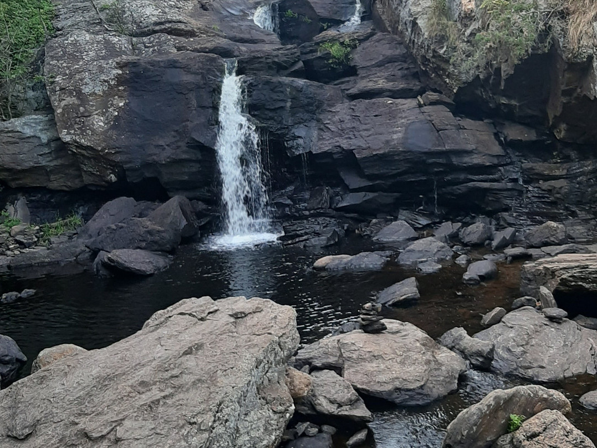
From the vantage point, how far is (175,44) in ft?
65.8

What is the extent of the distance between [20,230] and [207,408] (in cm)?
1615

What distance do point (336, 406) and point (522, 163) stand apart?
13.0 meters

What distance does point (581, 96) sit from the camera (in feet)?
41.7

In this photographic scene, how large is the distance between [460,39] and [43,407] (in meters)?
15.4

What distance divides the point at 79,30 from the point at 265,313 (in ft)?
62.4

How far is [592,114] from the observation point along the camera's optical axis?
42.9 ft

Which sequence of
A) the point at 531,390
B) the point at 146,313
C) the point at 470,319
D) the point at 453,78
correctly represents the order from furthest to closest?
the point at 453,78, the point at 146,313, the point at 470,319, the point at 531,390

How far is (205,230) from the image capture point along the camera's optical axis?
1801cm

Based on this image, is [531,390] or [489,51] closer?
[531,390]

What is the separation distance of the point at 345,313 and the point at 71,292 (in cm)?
717

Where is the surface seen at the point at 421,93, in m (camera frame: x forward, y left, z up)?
(18.16, -4.48, 4.75)

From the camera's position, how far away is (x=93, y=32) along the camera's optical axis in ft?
66.4

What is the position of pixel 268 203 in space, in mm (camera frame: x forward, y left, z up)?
(18499, 1130, 750)

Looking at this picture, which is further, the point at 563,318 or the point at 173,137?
the point at 173,137

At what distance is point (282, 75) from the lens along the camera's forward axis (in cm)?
1980

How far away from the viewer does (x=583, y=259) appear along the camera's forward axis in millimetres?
8557

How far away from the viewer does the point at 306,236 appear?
15.9 metres

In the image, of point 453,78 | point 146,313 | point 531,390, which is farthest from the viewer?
point 453,78

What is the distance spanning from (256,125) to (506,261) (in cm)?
1010

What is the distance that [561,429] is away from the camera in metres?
4.42

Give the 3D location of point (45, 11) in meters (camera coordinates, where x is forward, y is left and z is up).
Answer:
(21.79, 11.04, 9.26)

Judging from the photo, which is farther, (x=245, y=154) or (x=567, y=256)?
(x=245, y=154)
